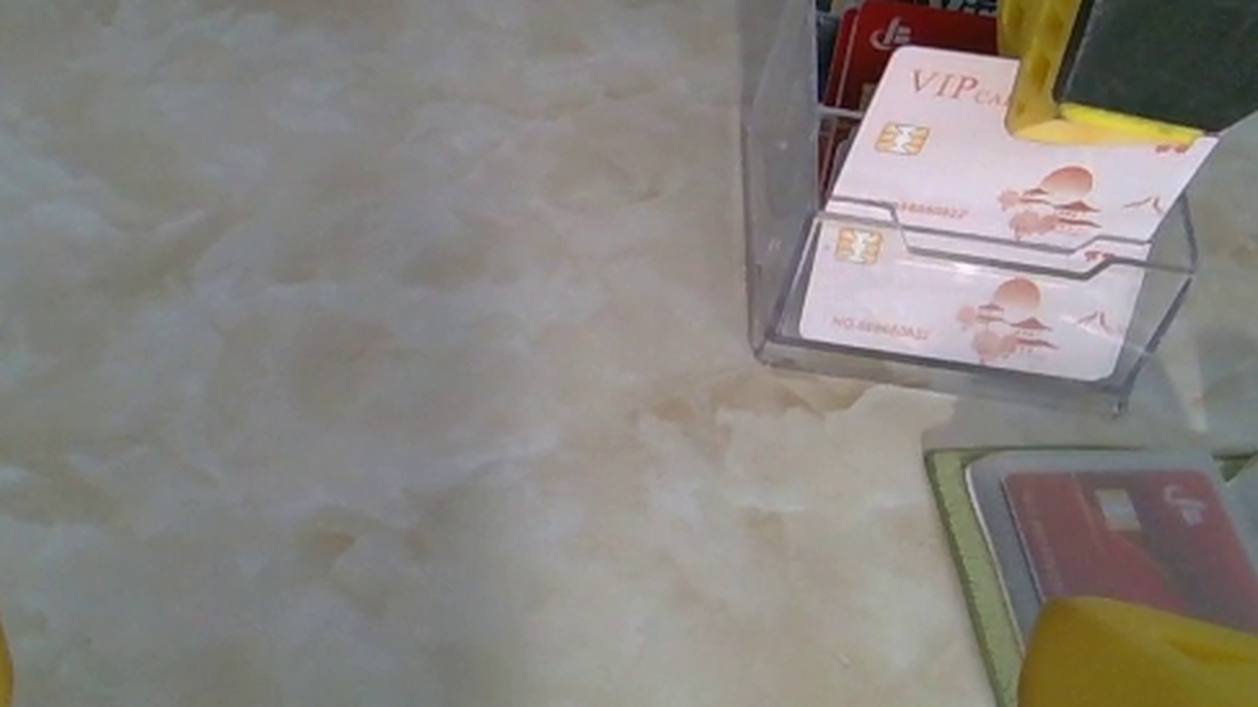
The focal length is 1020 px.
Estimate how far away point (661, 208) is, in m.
0.315
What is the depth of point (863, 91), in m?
0.280
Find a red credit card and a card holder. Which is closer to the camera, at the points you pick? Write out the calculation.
Red credit card: pixel (1147, 537), depth ≈ 24.8 cm
Card holder: pixel (1054, 327), depth ≈ 27.4 cm
Depths: 24.8 < 27.4
Answer: red credit card
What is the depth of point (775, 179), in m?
0.300
